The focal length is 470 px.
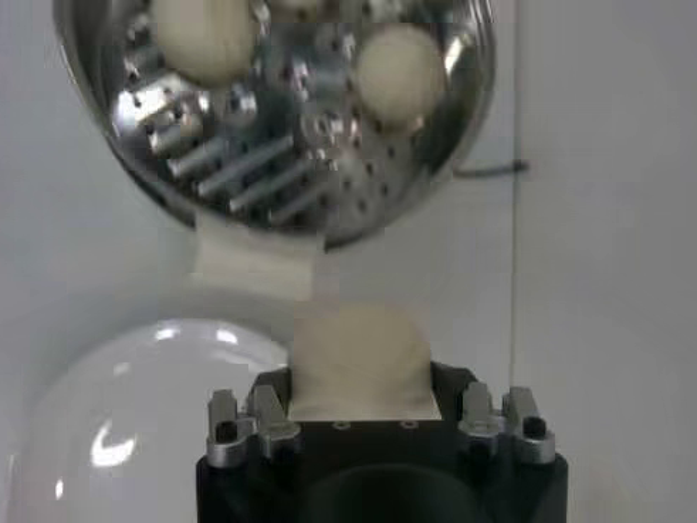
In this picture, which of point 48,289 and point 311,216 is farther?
point 48,289

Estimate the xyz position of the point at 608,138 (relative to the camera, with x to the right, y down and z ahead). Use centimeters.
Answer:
(24.3, -11.4, 44.0)

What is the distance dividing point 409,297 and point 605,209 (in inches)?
8.49

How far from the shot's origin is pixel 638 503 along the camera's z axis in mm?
379

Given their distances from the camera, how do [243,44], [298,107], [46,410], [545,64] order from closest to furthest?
[243,44] → [298,107] → [46,410] → [545,64]

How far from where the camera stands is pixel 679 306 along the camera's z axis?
0.358 meters

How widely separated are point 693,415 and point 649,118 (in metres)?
0.241

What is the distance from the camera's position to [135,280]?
472 millimetres

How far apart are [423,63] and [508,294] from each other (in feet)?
1.009

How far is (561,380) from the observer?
1.558ft

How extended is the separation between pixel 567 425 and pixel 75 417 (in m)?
0.475

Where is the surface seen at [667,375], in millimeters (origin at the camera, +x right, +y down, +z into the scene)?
(247, 89, 361)

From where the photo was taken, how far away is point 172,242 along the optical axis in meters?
0.485

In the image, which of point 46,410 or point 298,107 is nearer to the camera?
point 298,107

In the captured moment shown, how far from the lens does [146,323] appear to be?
0.470m

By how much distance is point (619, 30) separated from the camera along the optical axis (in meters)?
0.446

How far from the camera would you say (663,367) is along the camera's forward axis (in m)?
0.365

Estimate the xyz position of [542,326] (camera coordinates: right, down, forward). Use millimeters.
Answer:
(212, 71, 511)

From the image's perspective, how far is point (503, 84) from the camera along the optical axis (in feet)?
1.951

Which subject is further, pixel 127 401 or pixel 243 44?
pixel 127 401

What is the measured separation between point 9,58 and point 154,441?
0.412 meters

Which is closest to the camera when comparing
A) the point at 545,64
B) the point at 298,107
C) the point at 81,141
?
the point at 298,107

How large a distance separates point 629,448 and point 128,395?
0.455m
